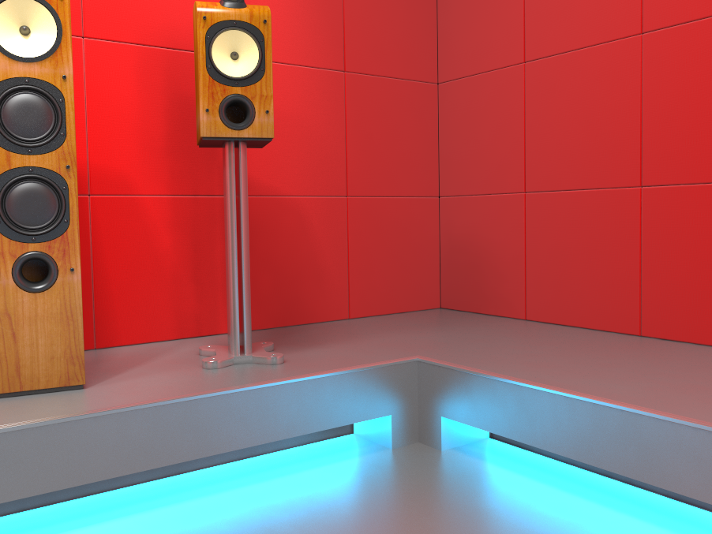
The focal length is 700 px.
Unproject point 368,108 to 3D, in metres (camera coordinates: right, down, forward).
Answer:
(0.05, -0.65, 2.87)

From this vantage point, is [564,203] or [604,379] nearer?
[604,379]

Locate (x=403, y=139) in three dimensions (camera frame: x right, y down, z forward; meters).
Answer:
(0.20, -0.55, 2.98)

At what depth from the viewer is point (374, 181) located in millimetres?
2907

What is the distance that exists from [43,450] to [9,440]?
69 mm

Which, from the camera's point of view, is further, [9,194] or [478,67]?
[478,67]

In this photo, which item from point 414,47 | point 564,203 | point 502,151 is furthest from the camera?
point 414,47

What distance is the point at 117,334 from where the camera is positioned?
233 cm

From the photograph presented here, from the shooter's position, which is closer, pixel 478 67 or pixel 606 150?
pixel 606 150

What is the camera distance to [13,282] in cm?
167

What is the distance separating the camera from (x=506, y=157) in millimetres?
2777

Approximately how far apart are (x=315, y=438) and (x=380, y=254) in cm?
104

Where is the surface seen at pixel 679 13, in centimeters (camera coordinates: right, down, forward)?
(101, -79, 216)

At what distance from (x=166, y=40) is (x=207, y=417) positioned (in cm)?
136

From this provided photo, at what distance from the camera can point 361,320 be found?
2824 millimetres

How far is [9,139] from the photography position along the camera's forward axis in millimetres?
1646

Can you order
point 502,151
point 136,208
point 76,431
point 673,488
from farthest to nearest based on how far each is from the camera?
point 502,151
point 136,208
point 76,431
point 673,488

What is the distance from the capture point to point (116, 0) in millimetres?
2278

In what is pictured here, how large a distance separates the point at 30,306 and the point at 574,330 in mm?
1758

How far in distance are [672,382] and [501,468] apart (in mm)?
482

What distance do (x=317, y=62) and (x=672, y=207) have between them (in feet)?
4.61

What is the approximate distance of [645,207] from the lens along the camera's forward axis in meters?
2.29

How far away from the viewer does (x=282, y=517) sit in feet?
5.14
